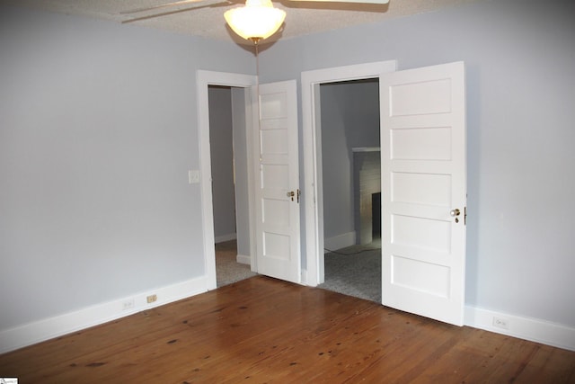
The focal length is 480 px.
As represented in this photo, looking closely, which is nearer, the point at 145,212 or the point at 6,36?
the point at 6,36

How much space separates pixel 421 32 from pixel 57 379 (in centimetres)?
362

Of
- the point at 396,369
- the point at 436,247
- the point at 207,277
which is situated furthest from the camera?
the point at 207,277

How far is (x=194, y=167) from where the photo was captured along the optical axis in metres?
4.57

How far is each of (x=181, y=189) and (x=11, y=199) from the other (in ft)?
4.74

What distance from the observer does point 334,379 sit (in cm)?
296

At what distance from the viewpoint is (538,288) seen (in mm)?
3404

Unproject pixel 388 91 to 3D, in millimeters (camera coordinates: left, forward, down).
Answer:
(-826, 3936, -822)

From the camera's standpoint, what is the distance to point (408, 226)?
12.9 feet

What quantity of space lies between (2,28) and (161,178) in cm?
165

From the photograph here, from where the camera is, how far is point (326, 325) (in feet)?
12.5

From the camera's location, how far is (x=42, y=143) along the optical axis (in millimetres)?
3570

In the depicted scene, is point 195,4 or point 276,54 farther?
point 276,54

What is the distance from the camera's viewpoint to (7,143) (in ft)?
11.2

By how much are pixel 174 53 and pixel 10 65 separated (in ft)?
4.58

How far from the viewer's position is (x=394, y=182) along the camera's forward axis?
3.99 meters

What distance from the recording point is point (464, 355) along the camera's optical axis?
325 cm

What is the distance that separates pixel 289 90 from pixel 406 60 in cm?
120

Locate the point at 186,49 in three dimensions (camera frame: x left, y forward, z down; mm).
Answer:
(935, 4457, -1313)

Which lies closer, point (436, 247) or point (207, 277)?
point (436, 247)

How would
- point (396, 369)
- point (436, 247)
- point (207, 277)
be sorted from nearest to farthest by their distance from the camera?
point (396, 369), point (436, 247), point (207, 277)

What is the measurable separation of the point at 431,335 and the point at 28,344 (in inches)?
117

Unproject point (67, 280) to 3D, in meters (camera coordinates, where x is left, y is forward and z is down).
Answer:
(1.71, 3.76, 0.69)
